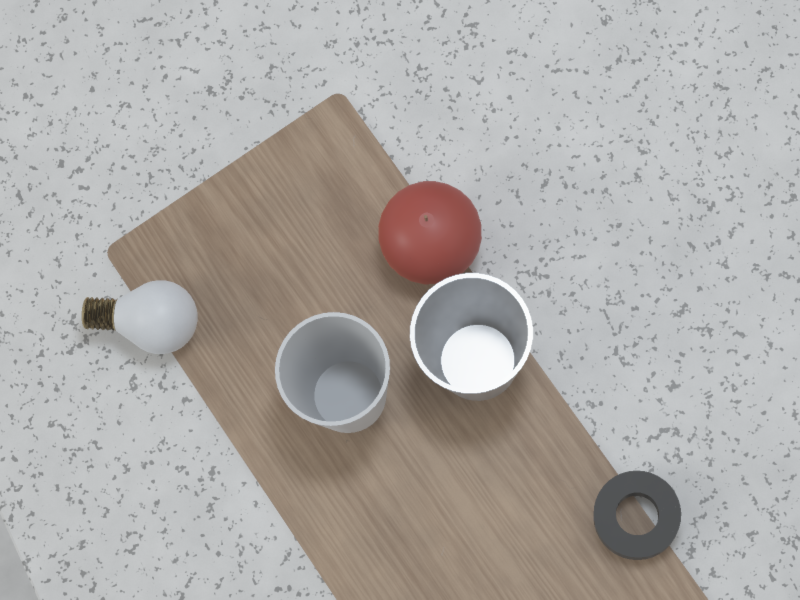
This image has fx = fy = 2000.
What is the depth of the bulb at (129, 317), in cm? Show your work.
True size ≈ 9.0 cm
Edges: (82, 317), (197, 317)
Apparent size = 197 - 82 = 115 px
Depth = focal length * true size / apparent size = 2000 * 9.0 / 115 = 156.5 cm
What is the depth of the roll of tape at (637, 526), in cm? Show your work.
True size ≈ 6.6 cm
Edges: (637, 470), (637, 559)
Apparent size = 559 - 470 = 89 px
Depth = focal length * true size / apparent size = 2000 * 6.6 / 89 = 148.3 cm
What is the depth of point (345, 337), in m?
1.499
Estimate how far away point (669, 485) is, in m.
1.495
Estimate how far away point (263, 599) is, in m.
1.523
